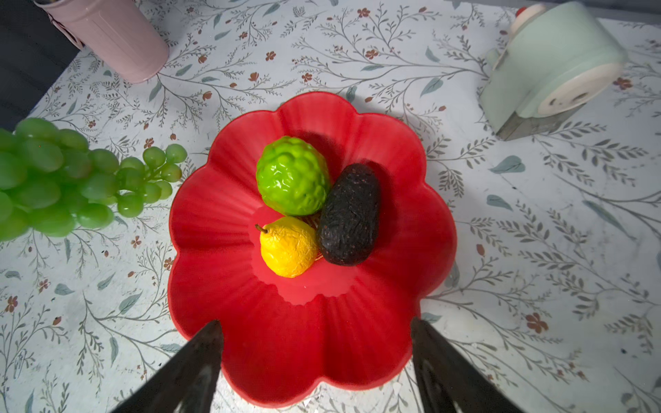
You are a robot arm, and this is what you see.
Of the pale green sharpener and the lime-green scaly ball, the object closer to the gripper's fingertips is the lime-green scaly ball.
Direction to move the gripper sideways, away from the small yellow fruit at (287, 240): right.
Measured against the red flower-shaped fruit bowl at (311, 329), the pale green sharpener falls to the right in the image.
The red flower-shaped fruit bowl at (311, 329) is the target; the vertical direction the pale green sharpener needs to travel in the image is down.
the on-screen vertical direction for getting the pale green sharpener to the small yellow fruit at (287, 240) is down
